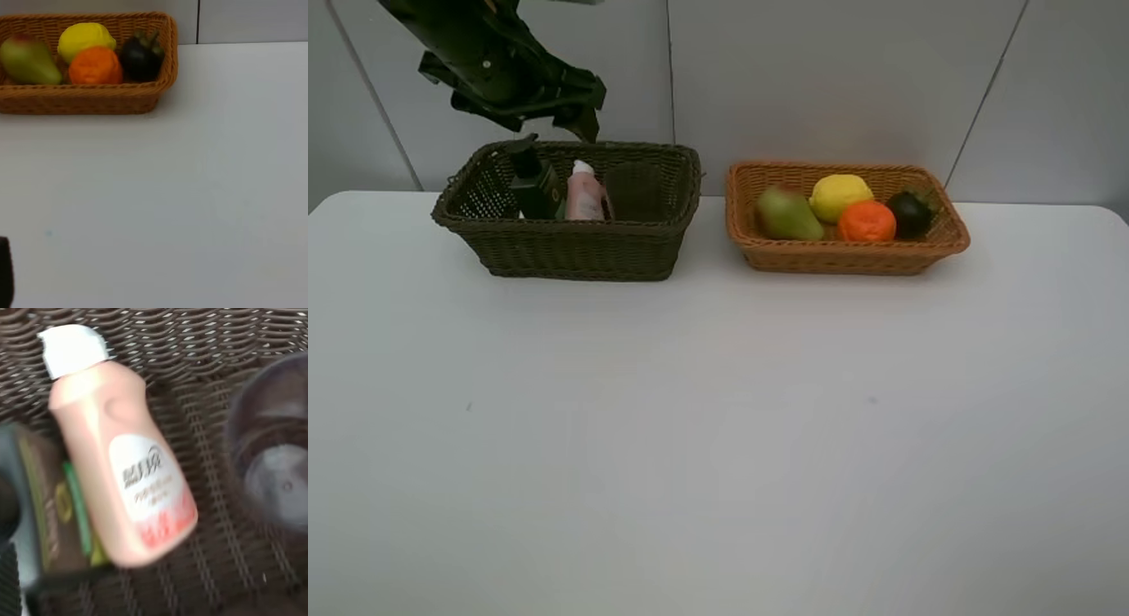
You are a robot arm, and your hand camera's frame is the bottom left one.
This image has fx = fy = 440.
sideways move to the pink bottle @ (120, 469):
3 cm left
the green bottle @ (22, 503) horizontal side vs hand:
Left
